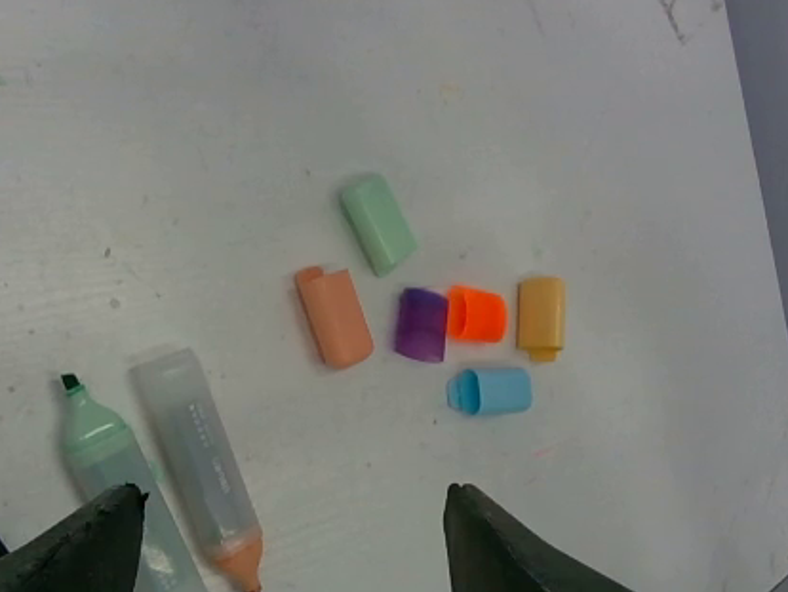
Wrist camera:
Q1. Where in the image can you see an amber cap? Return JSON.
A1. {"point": [539, 316]}

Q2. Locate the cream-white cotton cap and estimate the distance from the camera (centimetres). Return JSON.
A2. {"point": null, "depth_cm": null}

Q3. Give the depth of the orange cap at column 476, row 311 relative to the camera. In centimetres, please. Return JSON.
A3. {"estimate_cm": 36.9}

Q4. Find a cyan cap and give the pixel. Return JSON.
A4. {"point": [492, 391]}

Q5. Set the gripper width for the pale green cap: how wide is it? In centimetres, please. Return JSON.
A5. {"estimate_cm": 2.4}

